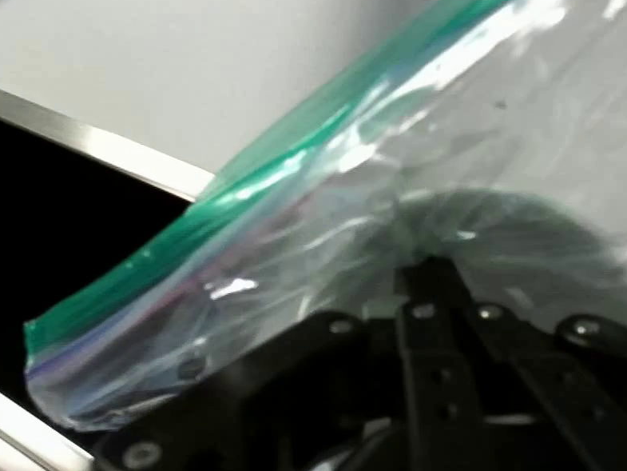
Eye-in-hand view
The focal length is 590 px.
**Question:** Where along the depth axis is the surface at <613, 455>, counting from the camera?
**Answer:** Approx. 78 mm

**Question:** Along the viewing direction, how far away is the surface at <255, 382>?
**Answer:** Approx. 102 mm

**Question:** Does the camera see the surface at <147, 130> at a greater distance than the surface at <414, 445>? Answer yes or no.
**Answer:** Yes

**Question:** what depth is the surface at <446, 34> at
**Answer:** Approx. 256 mm

